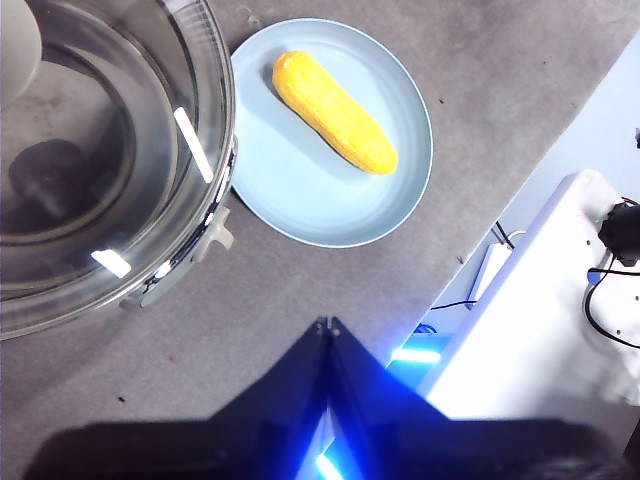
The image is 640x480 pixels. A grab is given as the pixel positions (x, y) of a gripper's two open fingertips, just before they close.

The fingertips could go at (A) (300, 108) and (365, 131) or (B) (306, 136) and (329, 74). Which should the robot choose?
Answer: B

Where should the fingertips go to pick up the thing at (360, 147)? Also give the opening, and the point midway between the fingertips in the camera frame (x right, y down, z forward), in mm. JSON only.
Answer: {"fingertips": [[306, 149], [365, 98]], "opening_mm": 81, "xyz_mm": [8, -105, 404]}

